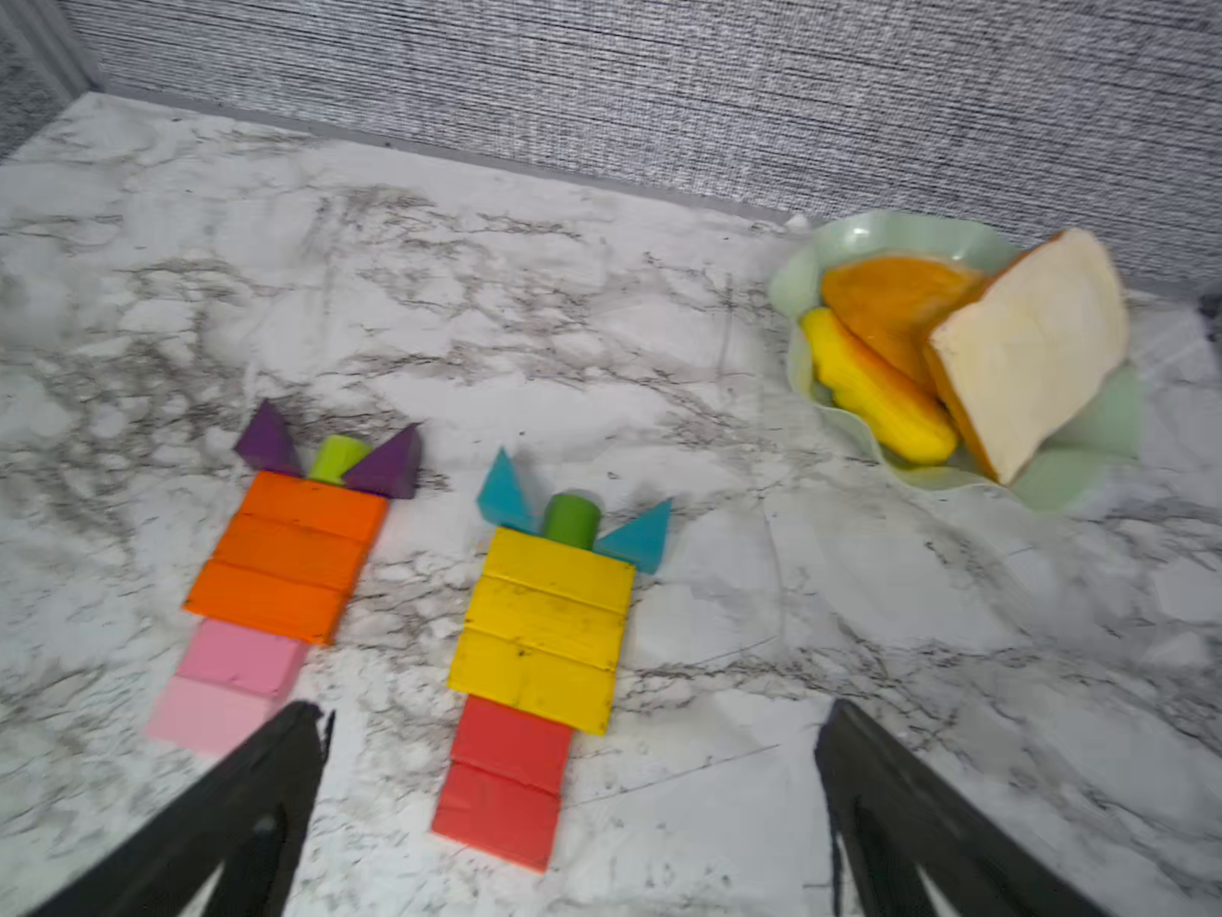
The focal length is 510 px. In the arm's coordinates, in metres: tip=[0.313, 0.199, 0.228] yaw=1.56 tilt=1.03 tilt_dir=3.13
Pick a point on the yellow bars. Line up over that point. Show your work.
Yellow bars: at (547, 626)
Going straight down, the gripper lands at: (574, 780)
Offset right in the image ≈ -0.018 m
Offset up in the image ≈ 0.072 m
Image right, in the arm's axes = (cos(yaw), sin(yaw)) = (cos(1.56), sin(1.56)) = (0.011, 1.000)
Image up, in the arm's axes = (-sin(yaw), cos(yaw)) = (-1.000, 0.011)
Move = offset right × image right + offset up × image up = -0.018 × (0.011, 1.000) + 0.072 × (-1.000, 0.011) = (-0.072, -0.017) m
Target = tip + move = (0.313, 0.199) + (-0.072, -0.017) = (0.241, 0.182) m
Distance to move = √((-0.072)² + (-0.017)²) = 0.074 m
Already lined up (within 0.02 m)? 0.074 ≥ 0.02, so no
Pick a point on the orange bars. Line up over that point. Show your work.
Orange bars: at (293, 555)
Going straight down, the gripper lands at: (574, 780)
Offset right in the image ≈ -0.177 m
Offset up in the image ≈ 0.110 m
Image right, in the arm's axes = (cos(yaw), sin(yaw)) = (cos(1.56), sin(1.56)) = (0.011, 1.000)
Image up, in the arm's axes = (-sin(yaw), cos(yaw)) = (-1.000, 0.011)
Move = offset right × image right + offset up × image up = -0.177 × (0.011, 1.000) + 0.110 × (-1.000, 0.011) = (-0.112, -0.176) m
Target = tip + move = (0.313, 0.199) + (-0.112, -0.176) = (0.201, 0.023) m
Distance to move = √((-0.112)² + (-0.176)²) = 0.209 m
Already lined up (within 0.02 m)? 0.209 ≥ 0.02, so no
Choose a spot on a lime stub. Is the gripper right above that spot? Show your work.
Lime stub: at (334, 460)
Going straight down, the gripper lands at: (574, 780)
Offset right in the image ≈ -0.167 m
Offset up in the image ≈ 0.172 m
Image right, in the arm's axes = (cos(yaw), sin(yaw)) = (cos(1.56), sin(1.56)) = (0.011, 1.000)
Image up, in the arm's axes = (-sin(yaw), cos(yaw)) = (-1.000, 0.011)
Move = offset right × image right + offset up × image up = -0.167 × (0.011, 1.000) + 0.172 × (-1.000, 0.011) = (-0.174, -0.165) m
Target = tip + move = (0.313, 0.199) + (-0.174, -0.165) = (0.139, 0.034) m
Distance to move = √((-0.174)² + (-0.165)²) = 0.240 m
Lined up (within 0.02 m)? 0.240 ≥ 0.02, so no
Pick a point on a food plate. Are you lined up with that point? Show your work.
Food plate: at (884, 225)
Going straight down, the gripper lands at: (574, 780)
Offset right in the image ≈ 0.234 m
Offset up in the image ≈ 0.343 m
Image right, in the arm's axes = (cos(yaw), sin(yaw)) = (cos(1.56), sin(1.56)) = (0.011, 1.000)
Image up, in the arm's axes = (-sin(yaw), cos(yaw)) = (-1.000, 0.011)
Move = offset right × image right + offset up × image up = 0.234 × (0.011, 1.000) + 0.343 × (-1.000, 0.011) = (-0.340, 0.238) m
Target = tip + move = (0.313, 0.199) + (-0.340, 0.238) = (-0.027, 0.437) m
Distance to move = √((-0.340)² + 0.238²) = 0.415 m
Lined up (within 0.02 m)? 0.415 ≥ 0.02, so no
